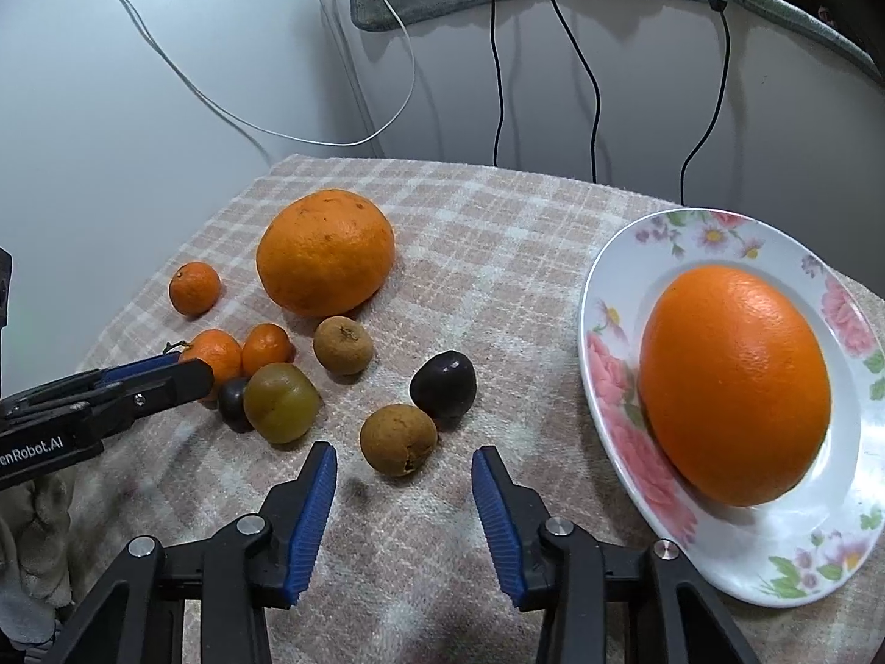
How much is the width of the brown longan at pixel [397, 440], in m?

0.025

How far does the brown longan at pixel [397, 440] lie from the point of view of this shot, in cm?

12.5

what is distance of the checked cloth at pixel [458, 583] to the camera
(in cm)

10.7

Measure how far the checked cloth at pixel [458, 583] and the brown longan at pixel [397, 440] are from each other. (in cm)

5.4

